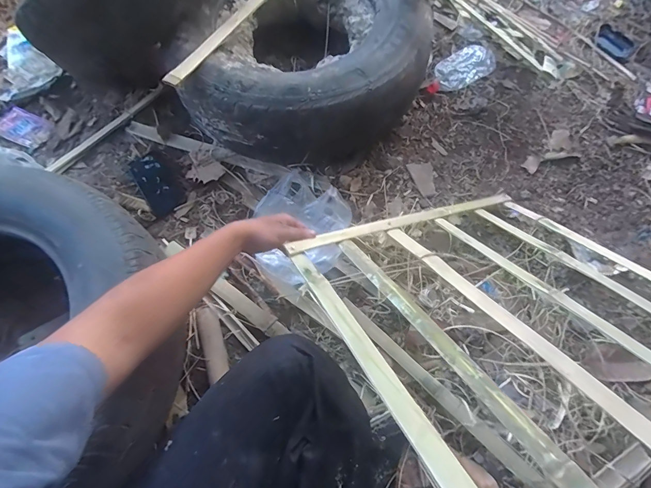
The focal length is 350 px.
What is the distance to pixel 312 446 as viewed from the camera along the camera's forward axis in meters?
0.419

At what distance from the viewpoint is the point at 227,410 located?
44.2cm

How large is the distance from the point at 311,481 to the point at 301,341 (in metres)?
0.161

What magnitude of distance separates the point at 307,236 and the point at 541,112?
28.94 inches

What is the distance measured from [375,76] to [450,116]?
1.039 ft

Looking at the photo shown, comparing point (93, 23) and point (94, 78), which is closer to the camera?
point (93, 23)

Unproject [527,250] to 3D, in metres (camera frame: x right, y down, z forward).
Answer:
(0.418, 0.013, 0.720)

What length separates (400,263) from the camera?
0.690m

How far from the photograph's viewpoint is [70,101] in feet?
2.990

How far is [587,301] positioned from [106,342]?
32.21 inches

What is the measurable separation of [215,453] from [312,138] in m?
0.540

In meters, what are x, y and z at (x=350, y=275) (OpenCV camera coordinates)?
(0.048, 0.061, 0.678)

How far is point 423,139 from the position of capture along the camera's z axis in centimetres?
83.2

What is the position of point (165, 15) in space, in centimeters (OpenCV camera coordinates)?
(-29.4, -42.3, 64.5)

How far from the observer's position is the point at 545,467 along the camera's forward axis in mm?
292

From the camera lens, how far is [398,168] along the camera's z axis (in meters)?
0.801

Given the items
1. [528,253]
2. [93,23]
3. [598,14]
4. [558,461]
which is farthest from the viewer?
[598,14]

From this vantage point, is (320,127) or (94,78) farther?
(94,78)

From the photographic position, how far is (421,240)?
0.741 m

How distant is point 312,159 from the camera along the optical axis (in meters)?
0.732

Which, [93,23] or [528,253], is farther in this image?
[528,253]

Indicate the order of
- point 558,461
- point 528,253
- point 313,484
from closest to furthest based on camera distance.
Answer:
point 558,461
point 313,484
point 528,253

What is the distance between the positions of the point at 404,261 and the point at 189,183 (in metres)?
0.505
